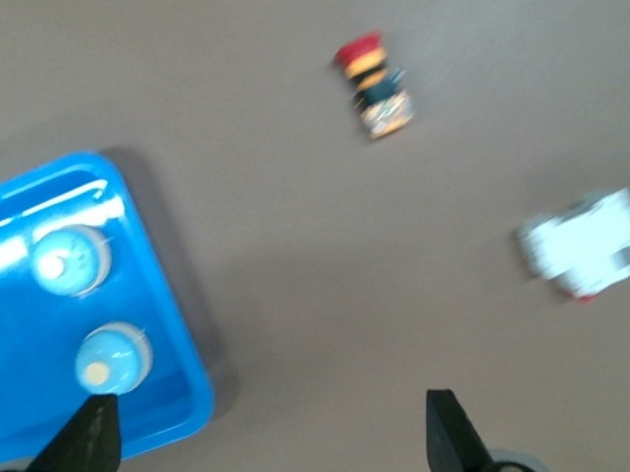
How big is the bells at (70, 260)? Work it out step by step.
Real size ≈ 5.8 cm
Edge pixels: (63, 228), (79, 294)
Size in the image = √((79 - 63)² + (294 - 228)²) = 68 px
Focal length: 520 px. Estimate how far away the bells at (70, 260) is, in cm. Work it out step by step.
Distance = focal length × real size / size in the image = 520 × 5.8 / 68 = 44.4 cm
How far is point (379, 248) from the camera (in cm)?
45.3
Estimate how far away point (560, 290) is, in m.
0.446
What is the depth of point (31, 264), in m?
0.476
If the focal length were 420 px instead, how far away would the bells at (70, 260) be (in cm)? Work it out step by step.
Distance = focal length × real size / size in the image = 420 × 5.8 / 68 = 35.8 cm
